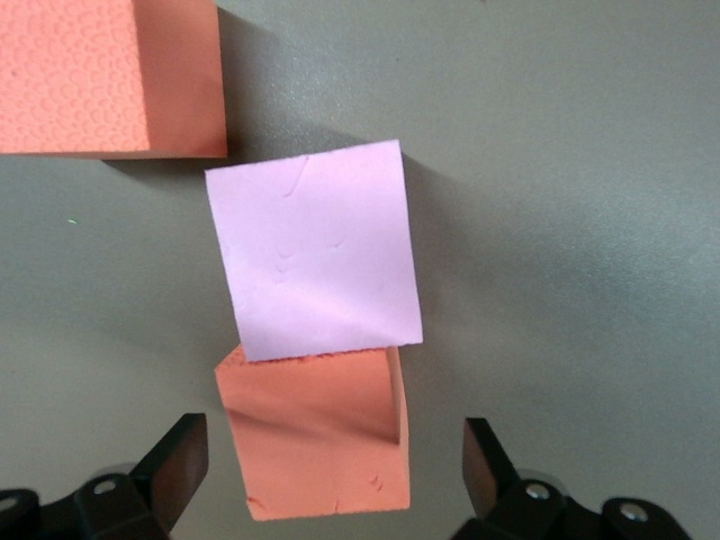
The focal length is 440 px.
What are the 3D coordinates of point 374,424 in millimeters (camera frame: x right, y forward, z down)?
(4, 147, 51)

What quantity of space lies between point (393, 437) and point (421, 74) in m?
0.139

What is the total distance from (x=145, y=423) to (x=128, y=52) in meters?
0.178

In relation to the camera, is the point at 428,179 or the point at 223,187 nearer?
the point at 223,187

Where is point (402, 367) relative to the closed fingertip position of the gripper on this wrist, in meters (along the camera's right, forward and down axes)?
(0.029, 0.042, -0.019)

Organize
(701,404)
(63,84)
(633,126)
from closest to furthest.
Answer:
1. (63,84)
2. (633,126)
3. (701,404)

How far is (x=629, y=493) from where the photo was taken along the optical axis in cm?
21.3

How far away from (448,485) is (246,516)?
0.359 ft

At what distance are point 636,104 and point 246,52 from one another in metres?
0.158

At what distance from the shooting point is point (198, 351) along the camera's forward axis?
211 millimetres

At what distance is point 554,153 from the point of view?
178 millimetres

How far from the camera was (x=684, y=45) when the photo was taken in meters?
0.166

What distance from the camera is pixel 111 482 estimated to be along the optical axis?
0.105m

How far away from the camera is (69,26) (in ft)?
0.399

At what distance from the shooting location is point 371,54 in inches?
6.85

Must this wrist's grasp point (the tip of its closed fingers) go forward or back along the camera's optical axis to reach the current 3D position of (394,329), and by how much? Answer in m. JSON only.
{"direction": "back", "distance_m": 0.025}

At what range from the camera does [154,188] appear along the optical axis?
19.3cm

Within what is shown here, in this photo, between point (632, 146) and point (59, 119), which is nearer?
point (59, 119)

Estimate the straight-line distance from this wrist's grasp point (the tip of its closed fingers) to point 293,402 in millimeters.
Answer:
29

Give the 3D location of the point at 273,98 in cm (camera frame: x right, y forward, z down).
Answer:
(-3.7, 18.1, -7.3)

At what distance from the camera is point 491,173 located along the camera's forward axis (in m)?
0.182

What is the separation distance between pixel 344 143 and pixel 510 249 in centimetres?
8.4

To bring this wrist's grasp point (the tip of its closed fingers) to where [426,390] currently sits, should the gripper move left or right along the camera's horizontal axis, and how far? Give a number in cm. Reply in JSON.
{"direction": "right", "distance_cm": 4.1}

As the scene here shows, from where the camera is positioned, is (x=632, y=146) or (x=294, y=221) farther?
(x=632, y=146)

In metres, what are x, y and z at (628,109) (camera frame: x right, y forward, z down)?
(0.106, 0.173, -0.066)

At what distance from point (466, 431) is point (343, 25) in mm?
160

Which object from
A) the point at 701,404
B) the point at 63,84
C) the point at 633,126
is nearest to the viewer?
the point at 63,84
